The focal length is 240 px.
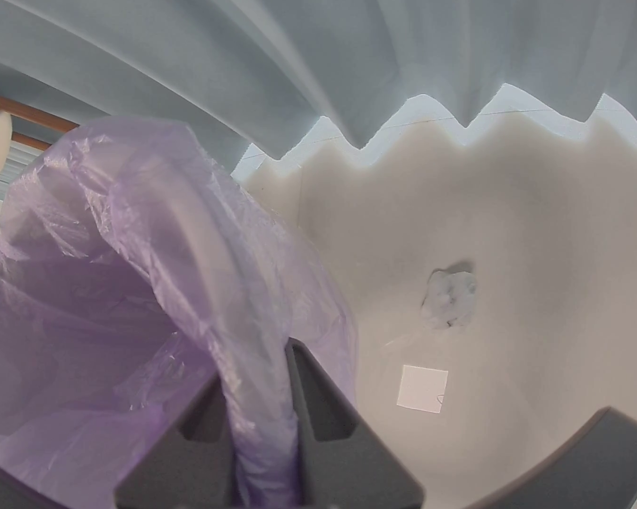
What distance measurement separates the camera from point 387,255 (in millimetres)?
470

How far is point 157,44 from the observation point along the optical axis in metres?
0.223

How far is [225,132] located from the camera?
55.0 cm

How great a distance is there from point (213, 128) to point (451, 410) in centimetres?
77.9

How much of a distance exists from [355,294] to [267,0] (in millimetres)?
480

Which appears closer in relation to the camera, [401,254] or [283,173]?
[401,254]

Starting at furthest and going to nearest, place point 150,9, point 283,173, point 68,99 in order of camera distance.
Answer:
point 283,173, point 68,99, point 150,9

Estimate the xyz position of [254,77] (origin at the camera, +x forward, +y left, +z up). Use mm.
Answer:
(361, 105, 318)

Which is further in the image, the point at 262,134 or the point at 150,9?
the point at 262,134

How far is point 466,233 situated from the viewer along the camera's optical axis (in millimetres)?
409

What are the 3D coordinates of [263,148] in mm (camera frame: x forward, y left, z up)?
(521, 121, 244)

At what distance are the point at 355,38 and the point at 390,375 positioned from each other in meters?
0.552

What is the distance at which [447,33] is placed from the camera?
0.231 m

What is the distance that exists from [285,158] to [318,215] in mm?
200

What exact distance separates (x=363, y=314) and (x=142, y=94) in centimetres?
63.2

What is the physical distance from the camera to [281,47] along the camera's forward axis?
23.4 cm

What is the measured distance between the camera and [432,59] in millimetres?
307

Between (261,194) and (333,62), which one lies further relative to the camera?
(261,194)

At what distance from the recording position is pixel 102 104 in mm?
308

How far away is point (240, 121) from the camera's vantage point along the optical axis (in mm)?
424

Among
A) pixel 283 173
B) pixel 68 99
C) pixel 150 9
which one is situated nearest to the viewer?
pixel 150 9

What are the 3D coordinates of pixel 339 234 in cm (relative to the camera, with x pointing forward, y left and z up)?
(52.0, -4.4, 4.2)

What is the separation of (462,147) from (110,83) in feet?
2.293
